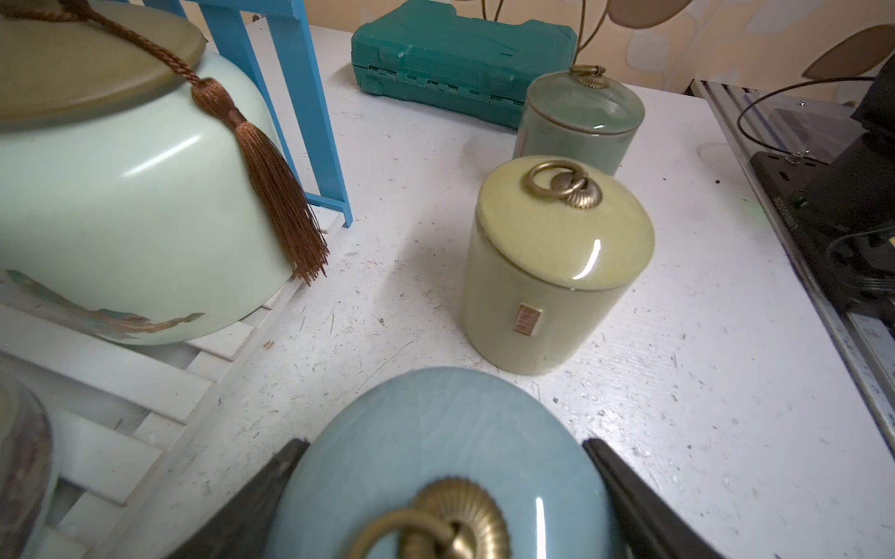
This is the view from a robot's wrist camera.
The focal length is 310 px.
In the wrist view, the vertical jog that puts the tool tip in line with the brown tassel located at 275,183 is 5.9 cm up.
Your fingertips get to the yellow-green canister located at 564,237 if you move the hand 4.6 cm to the right, 4.6 cm up and 5.4 cm forward.
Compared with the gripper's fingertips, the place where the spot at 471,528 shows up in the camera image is lower.
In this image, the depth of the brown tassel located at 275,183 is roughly 14.6 cm.
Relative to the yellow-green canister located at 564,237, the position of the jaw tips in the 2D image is lower.
